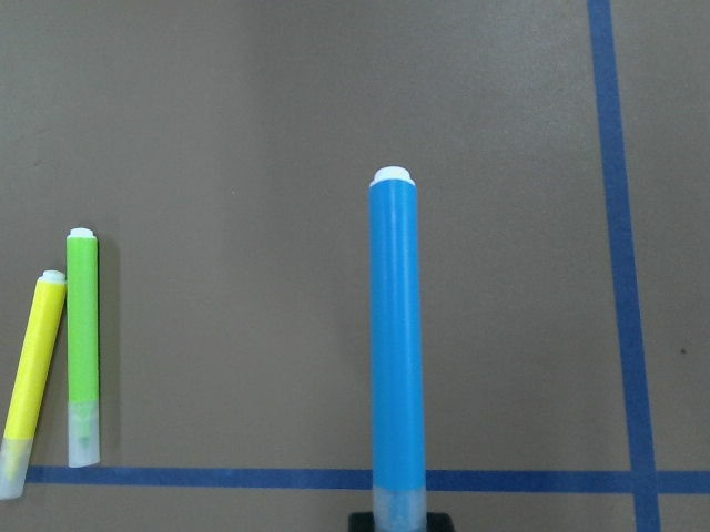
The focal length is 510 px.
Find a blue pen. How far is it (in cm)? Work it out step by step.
Pixel: (397, 396)
Edge pixels: (373, 349), (421, 348)
Size in the image = √((421 − 373)² + (349 − 348)²) = 48 px
Physical size ≈ 1.4 cm
Distance from the camera = focal length × physical size ÷ size in the image = 510 × 1.4 ÷ 48 = 14.9 cm
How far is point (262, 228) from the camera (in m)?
0.28
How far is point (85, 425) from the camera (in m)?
0.28
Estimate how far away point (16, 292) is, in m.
0.31
